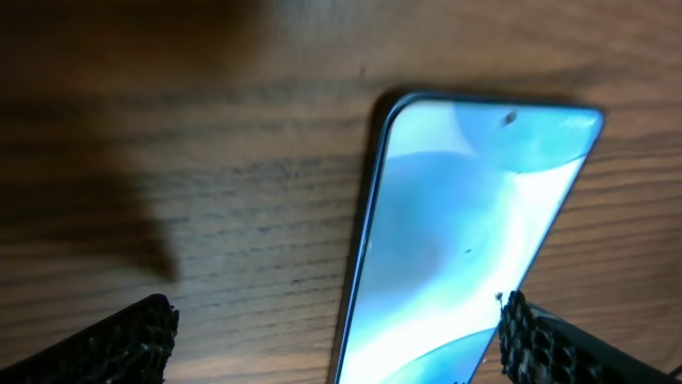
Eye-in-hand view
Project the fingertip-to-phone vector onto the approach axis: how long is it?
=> approx. 2.4 cm
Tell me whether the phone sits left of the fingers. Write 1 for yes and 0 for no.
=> 0
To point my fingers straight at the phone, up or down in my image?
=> up
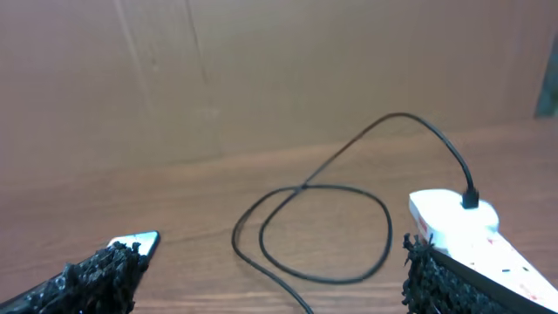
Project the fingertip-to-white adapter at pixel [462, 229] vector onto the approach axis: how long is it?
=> approx. 15.0 cm
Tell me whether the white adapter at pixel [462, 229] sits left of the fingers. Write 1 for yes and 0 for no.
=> 0
